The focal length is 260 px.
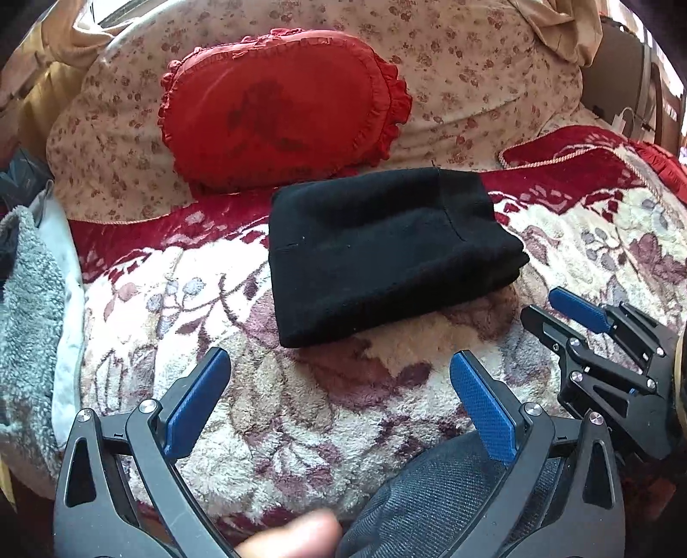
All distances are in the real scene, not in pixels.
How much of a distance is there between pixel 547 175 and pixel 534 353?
0.371 metres

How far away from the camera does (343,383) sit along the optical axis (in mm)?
173

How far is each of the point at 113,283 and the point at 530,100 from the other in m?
0.913

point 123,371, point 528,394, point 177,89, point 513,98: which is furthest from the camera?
point 513,98

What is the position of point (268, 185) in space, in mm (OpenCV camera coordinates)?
(-111, -147, 379)

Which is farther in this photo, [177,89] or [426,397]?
[177,89]

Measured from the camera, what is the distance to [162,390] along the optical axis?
0.175m

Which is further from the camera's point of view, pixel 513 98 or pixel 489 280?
pixel 513 98

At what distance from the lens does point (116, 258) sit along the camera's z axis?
1.049ft

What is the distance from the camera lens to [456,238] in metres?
0.188

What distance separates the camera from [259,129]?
1.080 ft

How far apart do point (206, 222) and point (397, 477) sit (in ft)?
1.128

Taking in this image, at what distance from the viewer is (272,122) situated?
1.072 feet

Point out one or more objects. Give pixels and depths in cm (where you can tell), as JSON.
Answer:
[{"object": "grey towel", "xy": [26, 309]}, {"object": "pants", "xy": [382, 253], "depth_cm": 18.7}, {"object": "floral fleece blanket", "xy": [301, 412], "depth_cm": 16.5}, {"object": "red frilled cushion", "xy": [284, 107], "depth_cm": 31.7}]

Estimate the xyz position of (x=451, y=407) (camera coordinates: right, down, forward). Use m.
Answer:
(0.076, 0.087, 0.154)

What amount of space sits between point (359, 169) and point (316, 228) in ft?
0.902

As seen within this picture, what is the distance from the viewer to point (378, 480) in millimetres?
146

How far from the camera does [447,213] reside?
20.8 centimetres
